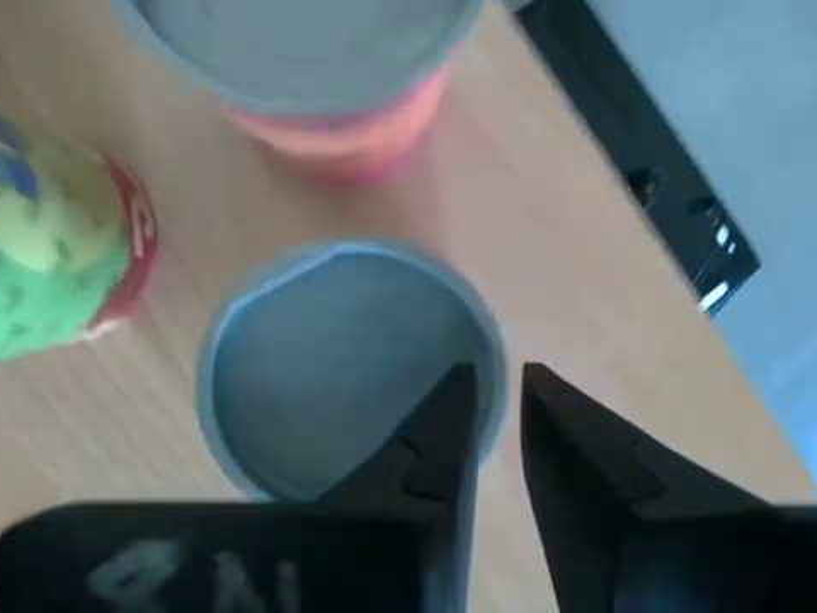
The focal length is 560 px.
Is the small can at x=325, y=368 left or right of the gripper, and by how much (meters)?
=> 0.034 meters to the left
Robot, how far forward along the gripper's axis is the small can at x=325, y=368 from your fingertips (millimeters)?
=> ~12 millimeters
